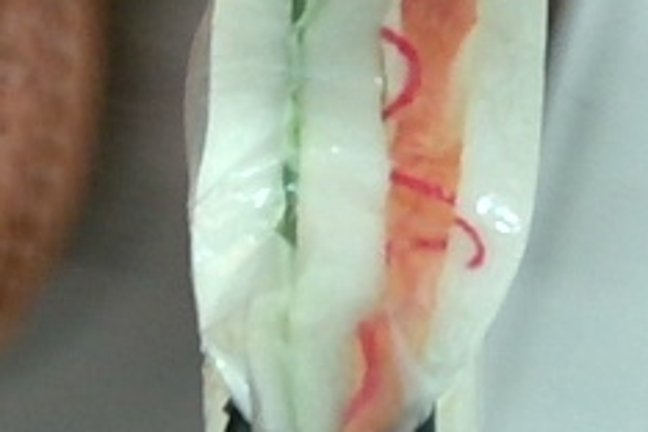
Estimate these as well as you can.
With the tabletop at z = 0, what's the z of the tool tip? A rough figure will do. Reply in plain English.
The drop is 16 cm.
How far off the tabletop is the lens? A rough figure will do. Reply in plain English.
The camera is at 30 cm.
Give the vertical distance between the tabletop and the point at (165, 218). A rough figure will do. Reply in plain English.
Its height is 0 cm.
